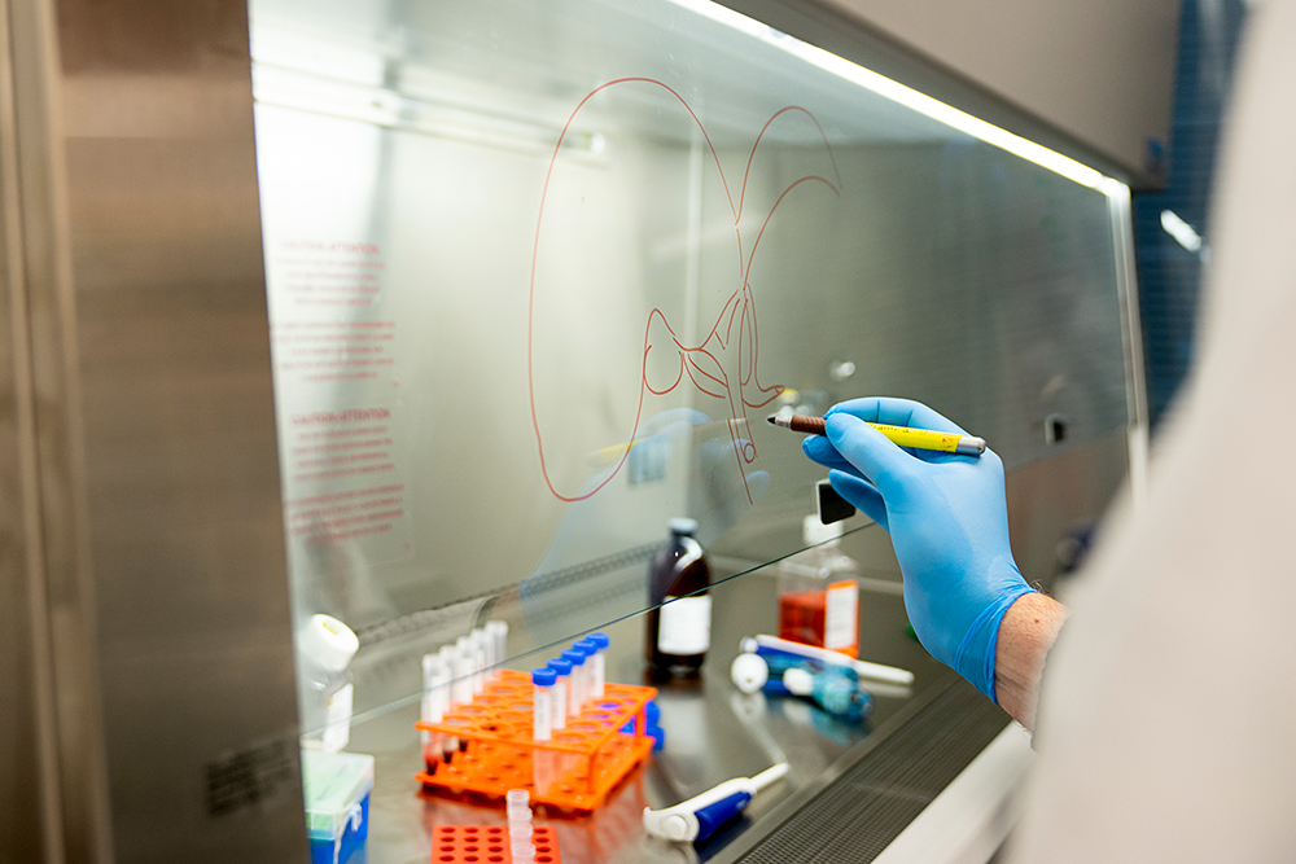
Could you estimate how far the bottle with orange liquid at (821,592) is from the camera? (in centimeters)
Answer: Its depth is about 135.5 centimeters.
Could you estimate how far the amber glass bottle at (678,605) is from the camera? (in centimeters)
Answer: Its depth is about 120.1 centimeters.
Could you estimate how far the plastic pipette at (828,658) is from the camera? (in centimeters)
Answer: Its depth is about 127.5 centimeters.
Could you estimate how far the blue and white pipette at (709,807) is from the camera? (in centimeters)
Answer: Its depth is about 93.2 centimeters.
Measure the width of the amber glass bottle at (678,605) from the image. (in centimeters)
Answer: Something like 6.7 centimeters.
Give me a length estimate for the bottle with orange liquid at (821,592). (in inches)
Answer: 6.3 inches, roughly.
